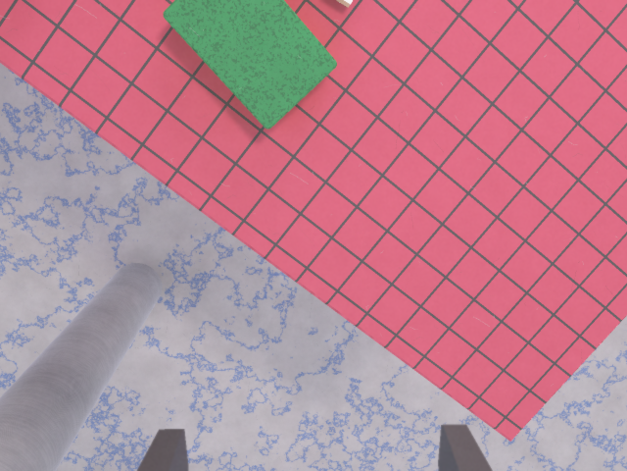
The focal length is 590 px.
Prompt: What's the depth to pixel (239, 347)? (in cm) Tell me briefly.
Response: Measured from the camera, pixel (239, 347) is 114.2 centimeters away.

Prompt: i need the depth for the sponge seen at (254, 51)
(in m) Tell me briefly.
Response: The sponge seen at (254, 51) has a depth from the camera of 0.344 meters.

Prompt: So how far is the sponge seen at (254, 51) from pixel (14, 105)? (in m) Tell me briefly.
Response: The actual distance between the sponge seen at (254, 51) and pixel (14, 105) is close to 0.835 meters.

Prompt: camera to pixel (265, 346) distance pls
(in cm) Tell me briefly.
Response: The camera sees pixel (265, 346) at a depth of 114.5 centimeters.

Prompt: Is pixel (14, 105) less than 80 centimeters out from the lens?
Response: nope

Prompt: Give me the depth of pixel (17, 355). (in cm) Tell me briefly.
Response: Pixel (17, 355) sits 112.0 centimeters from the camera.

